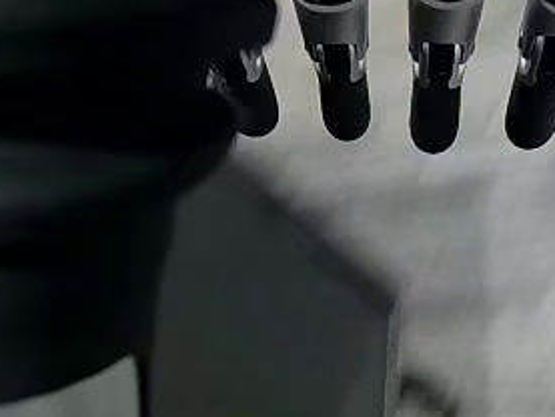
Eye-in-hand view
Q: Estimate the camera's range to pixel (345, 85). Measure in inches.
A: 6.9 in
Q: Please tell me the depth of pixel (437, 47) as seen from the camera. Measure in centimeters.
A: 16.2 cm
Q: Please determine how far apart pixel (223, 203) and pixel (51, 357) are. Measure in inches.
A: 9.8 in
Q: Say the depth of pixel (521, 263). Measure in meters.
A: 0.698 m
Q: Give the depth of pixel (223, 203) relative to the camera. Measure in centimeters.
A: 31.7 cm
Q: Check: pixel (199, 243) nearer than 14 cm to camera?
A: no
